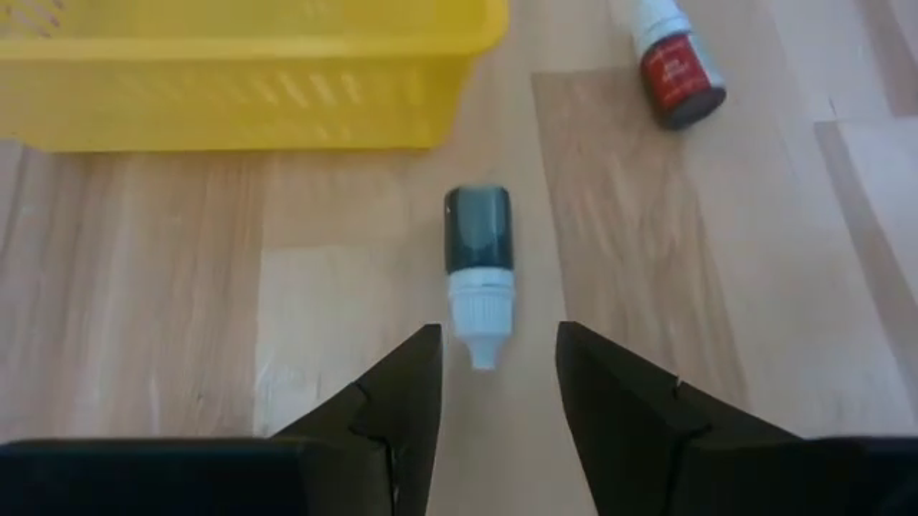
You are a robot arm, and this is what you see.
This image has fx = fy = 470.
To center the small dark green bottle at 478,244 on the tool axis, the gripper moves 6 mm to the left and 18 mm up.
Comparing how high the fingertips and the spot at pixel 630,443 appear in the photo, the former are higher.
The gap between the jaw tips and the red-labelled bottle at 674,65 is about 100 mm.
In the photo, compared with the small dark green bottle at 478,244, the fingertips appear lower.
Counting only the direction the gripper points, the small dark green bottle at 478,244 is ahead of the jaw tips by 20 mm.
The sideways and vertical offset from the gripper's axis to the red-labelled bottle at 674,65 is 54 mm to the right and 64 mm up.
